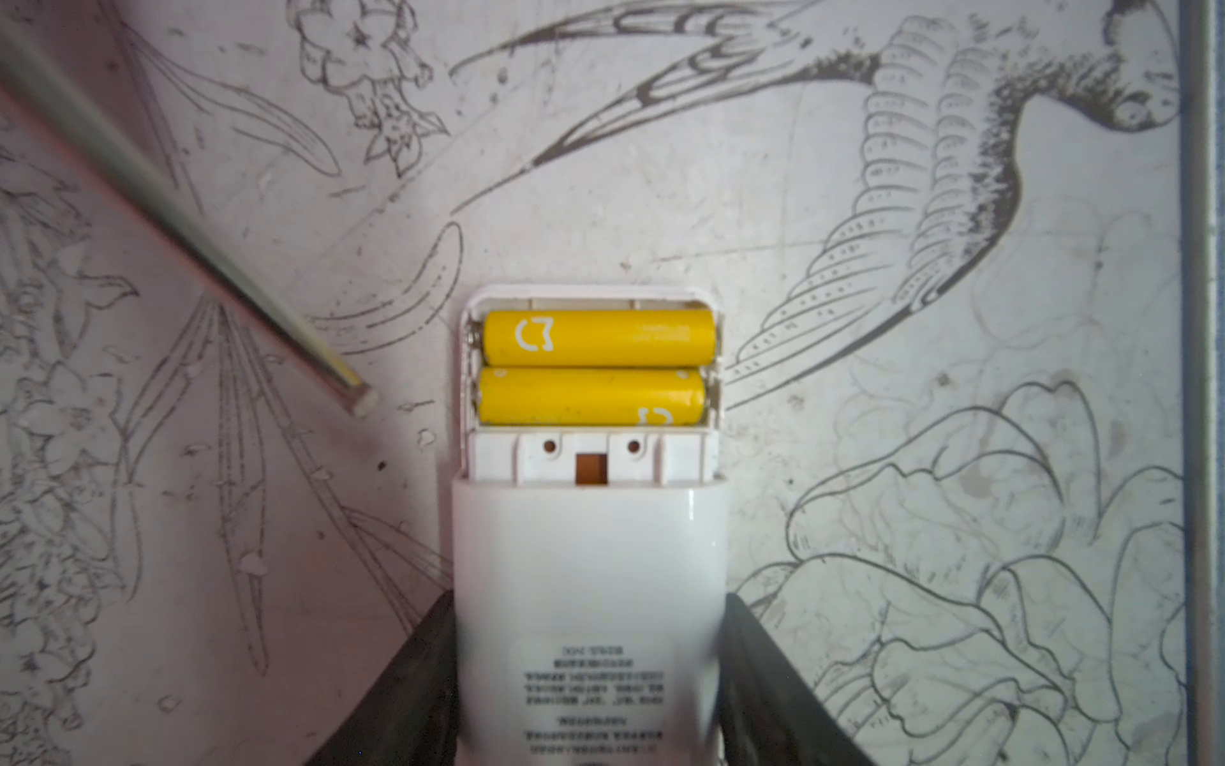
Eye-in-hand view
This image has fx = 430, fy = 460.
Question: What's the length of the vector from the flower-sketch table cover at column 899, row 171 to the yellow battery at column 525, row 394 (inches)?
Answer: 3.6 inches.

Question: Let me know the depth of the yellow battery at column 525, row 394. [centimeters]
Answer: 7.9 centimeters.

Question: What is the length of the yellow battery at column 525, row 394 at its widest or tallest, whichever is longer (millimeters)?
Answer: 42 millimeters.

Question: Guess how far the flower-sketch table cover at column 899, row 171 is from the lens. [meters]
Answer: 0.093 meters.

